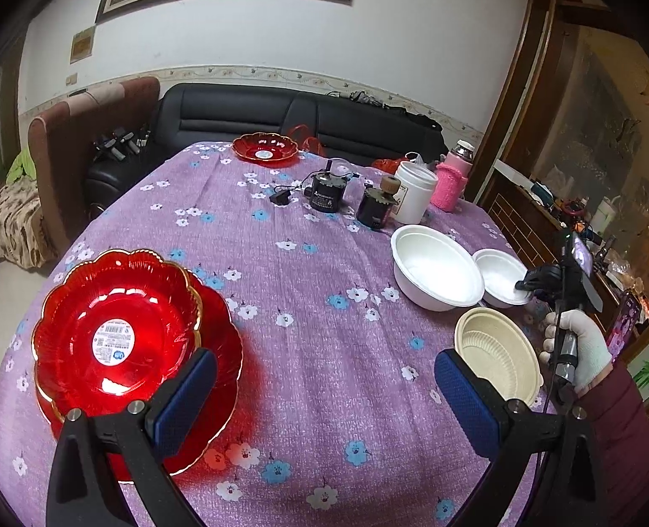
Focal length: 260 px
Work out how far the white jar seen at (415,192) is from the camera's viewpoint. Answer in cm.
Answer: Roughly 44.9cm from the viewpoint.
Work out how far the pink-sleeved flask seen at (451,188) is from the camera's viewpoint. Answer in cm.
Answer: Roughly 56.0cm from the viewpoint.
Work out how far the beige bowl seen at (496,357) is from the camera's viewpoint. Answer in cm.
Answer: Roughly 28.6cm from the viewpoint.
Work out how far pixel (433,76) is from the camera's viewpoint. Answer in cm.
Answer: Roughly 129.8cm from the viewpoint.
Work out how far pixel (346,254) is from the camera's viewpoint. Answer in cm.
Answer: Roughly 37.2cm from the viewpoint.
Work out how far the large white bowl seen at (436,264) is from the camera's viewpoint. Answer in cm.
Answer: Roughly 38.6cm from the viewpoint.
